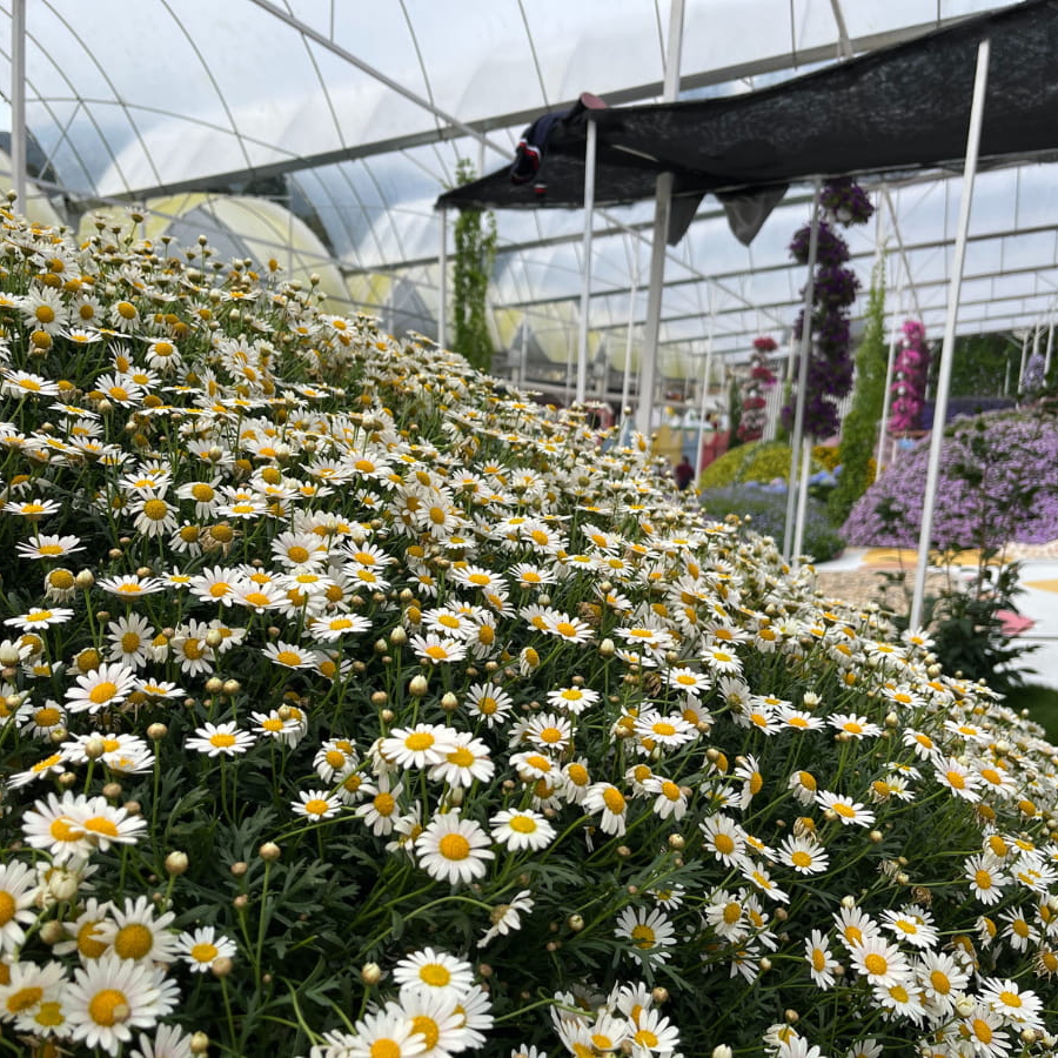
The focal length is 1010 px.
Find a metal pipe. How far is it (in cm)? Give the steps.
Location: (949, 326)
Edges: (915, 627), (986, 38)
Size in the image = sqrt((986 - 915)^2 + (627 - 38)^2) = 593 px
Real size ≈ 292.1 cm
Depth = focal length * real size / size in the image = 1010 * 292.1 / 593 = 497.5 cm
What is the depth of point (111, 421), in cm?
271.0
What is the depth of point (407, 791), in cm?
203.3
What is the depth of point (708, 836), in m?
2.20
